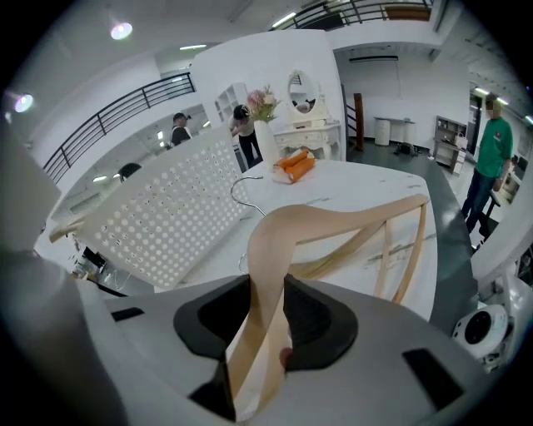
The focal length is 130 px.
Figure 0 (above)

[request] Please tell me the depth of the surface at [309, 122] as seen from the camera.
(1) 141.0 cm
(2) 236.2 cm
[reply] (1)
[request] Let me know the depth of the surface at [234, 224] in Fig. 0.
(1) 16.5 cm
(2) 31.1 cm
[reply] (2)
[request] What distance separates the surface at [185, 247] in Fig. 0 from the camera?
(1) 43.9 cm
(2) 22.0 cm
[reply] (2)
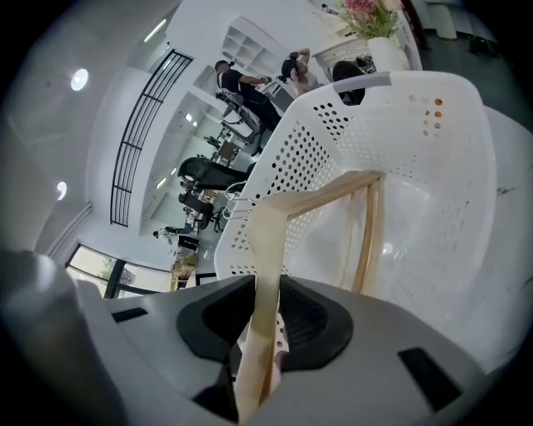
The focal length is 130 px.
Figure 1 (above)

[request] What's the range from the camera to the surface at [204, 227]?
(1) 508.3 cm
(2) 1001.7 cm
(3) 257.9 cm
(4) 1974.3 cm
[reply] (3)
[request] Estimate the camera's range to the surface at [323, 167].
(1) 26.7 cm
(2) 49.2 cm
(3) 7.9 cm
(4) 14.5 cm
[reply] (1)
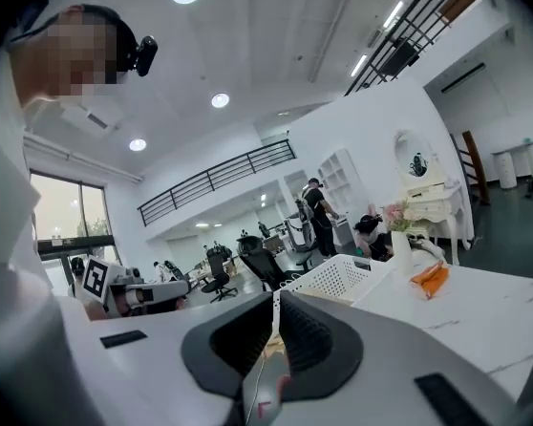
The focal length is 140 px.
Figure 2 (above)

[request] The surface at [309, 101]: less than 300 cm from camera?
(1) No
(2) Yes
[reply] (1)
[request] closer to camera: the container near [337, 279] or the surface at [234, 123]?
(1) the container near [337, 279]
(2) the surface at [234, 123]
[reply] (1)
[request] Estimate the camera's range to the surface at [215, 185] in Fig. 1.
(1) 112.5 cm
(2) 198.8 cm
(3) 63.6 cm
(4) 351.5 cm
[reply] (1)
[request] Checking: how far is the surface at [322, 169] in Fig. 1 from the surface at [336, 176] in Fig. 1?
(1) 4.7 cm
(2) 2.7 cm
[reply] (1)
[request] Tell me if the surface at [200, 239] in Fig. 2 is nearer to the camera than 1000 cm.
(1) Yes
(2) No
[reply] (1)
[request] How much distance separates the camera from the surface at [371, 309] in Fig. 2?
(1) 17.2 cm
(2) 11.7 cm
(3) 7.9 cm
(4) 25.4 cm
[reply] (4)
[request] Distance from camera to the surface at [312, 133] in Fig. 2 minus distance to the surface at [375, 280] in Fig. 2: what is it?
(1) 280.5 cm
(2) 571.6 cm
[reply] (1)
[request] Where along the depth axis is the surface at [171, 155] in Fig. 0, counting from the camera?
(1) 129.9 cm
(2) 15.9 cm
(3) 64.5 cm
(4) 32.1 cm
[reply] (2)
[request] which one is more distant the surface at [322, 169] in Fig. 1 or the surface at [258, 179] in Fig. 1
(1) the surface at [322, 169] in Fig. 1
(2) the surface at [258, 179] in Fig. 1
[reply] (1)
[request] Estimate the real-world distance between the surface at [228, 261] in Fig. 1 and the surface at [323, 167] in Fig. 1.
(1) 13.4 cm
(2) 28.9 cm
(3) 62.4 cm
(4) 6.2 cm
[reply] (2)
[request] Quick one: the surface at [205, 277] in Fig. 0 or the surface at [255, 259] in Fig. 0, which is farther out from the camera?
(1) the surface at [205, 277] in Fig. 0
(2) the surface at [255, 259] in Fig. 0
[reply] (1)
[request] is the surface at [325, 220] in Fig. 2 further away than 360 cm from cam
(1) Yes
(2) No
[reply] (2)
